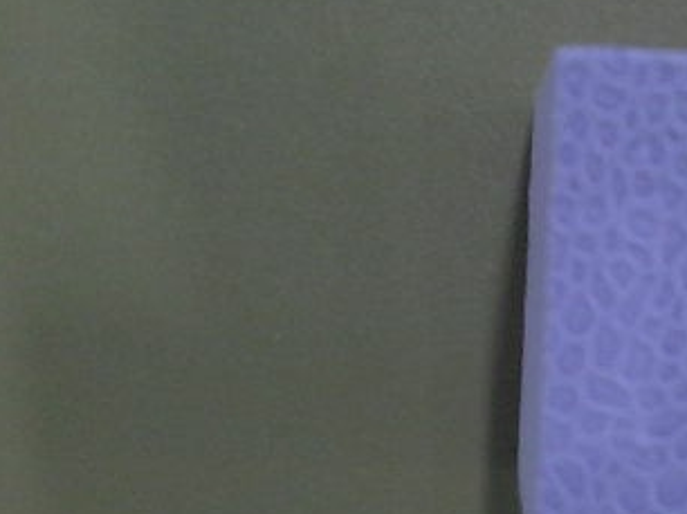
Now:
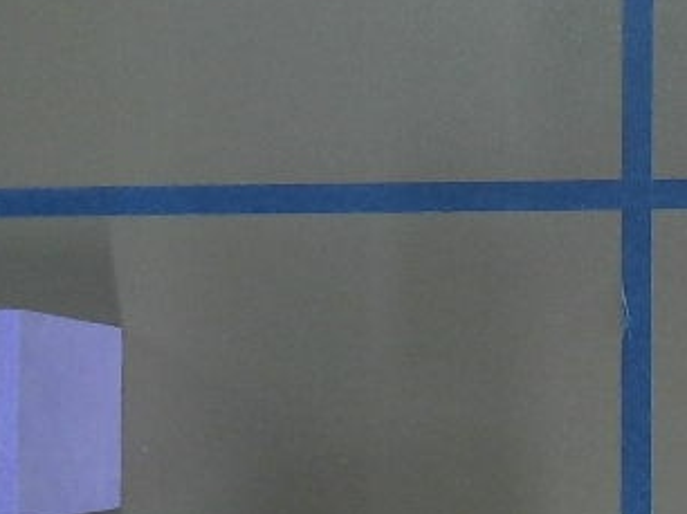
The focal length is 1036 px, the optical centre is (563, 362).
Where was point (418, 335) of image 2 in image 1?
out of view
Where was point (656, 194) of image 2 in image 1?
out of view
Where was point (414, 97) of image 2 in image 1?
out of view
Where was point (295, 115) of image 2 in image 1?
out of view
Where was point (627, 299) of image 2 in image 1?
out of view
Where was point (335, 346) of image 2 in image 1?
out of view
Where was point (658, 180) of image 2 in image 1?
out of view
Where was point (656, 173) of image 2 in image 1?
out of view
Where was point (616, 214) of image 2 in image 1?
out of view
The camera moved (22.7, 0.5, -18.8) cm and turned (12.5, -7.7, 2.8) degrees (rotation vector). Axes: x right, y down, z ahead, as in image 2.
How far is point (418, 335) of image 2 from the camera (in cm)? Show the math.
Match in image 1: out of view, so can't triangulate
Depth by eye ≈ 34.7 cm
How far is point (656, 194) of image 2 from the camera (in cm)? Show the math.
Match in image 1: out of view, so can't triangulate
Depth by eye ≈ 34.4 cm
